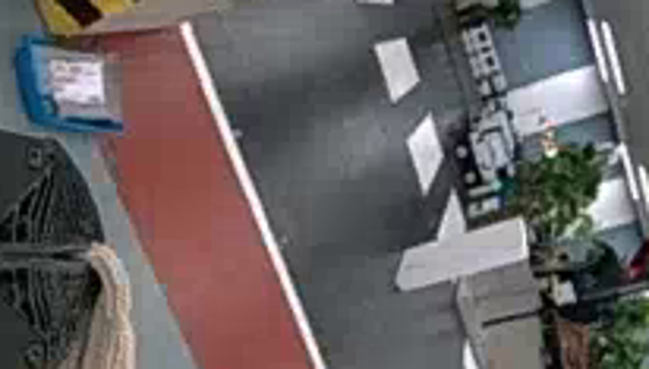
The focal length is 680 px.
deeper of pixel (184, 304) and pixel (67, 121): Pixel (184, 304).
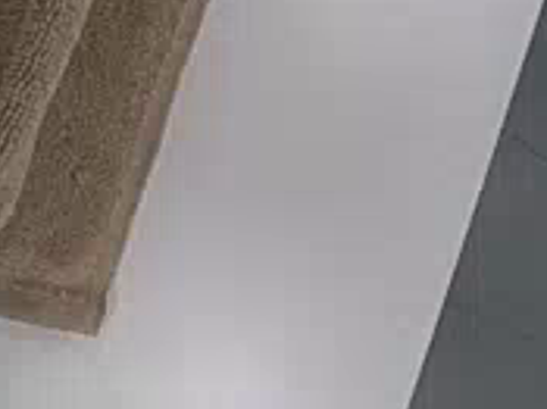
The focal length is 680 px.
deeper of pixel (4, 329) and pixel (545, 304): Pixel (545, 304).
